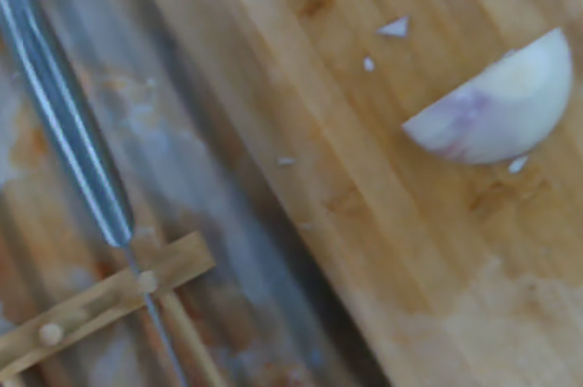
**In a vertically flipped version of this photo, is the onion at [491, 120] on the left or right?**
Right.

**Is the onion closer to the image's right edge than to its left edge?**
Yes.

